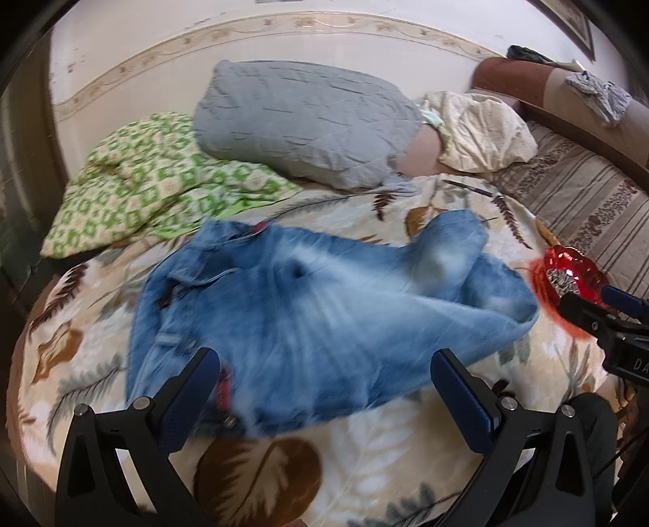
Where along the depth axis is the surface at column 479, row 250, counting from the camera? Measure in centimetres. Just the number.
Answer:
29.7
For the log: distance between the surface at column 315, row 123 and the surface at column 309, row 477? Measure in centimetres. Just the number.
Answer:
61.0
whats closer to the camera the surface at column 315, row 123 or the surface at column 361, row 254
Answer:
surface at column 361, row 254
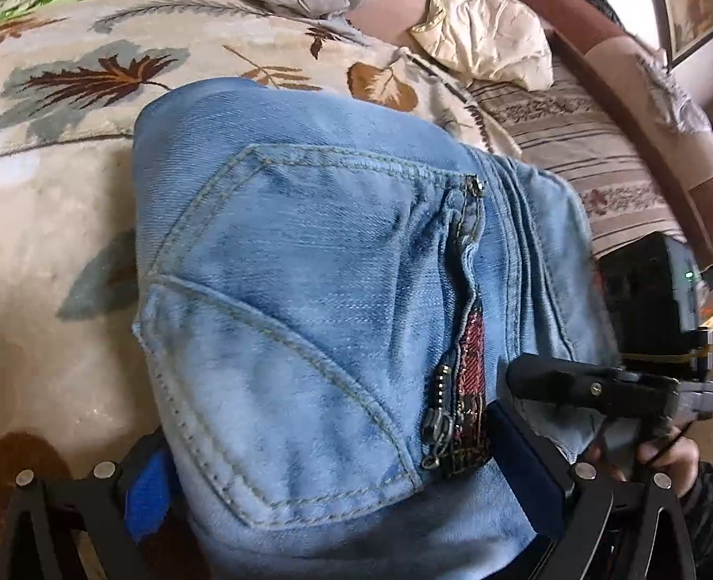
Where along the depth axis is the surface at column 453, row 321, counting from the camera? Measure in centimetres. Just the number.
Answer:
10.5
For the log: distance between the surface at column 233, row 378 and the surface at column 453, row 321? Measure in centimetres. Just the number.
Answer:
7.1
whats closer to the camera the surface at column 297, row 554 or the surface at column 495, row 263
Answer:
surface at column 297, row 554
